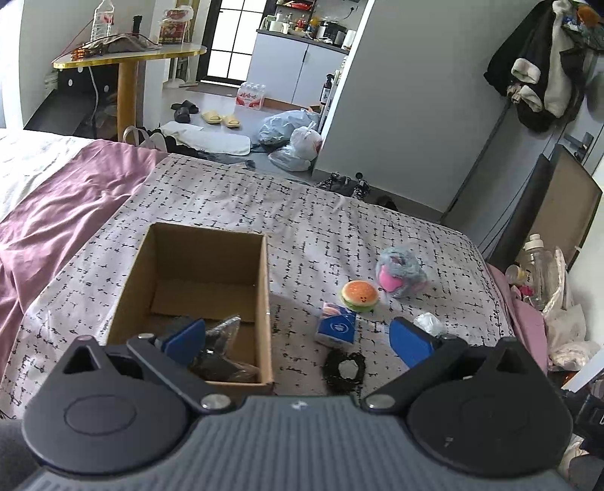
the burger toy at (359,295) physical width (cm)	5.6
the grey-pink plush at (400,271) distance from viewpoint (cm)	44.6
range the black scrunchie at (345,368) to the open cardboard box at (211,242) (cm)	23.6
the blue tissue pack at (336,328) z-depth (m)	0.365
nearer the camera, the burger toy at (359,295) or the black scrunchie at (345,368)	black scrunchie
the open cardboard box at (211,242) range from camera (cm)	35.0
